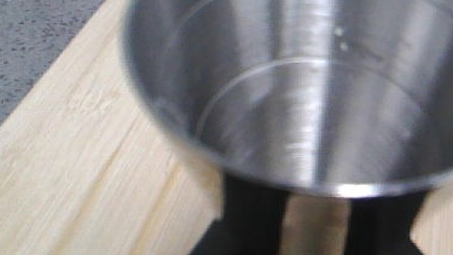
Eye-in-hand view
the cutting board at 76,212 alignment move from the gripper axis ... Left 76 mm, down 43 mm.
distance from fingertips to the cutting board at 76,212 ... 115 mm.
